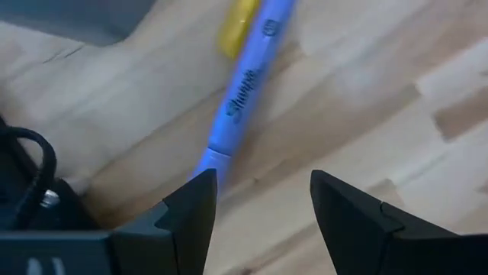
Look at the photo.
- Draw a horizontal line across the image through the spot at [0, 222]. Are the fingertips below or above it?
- above
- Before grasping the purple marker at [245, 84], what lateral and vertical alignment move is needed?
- left 0.4 in, up 1.5 in
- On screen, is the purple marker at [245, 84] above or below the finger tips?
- above
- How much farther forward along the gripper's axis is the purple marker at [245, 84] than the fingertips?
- about 1.4 in
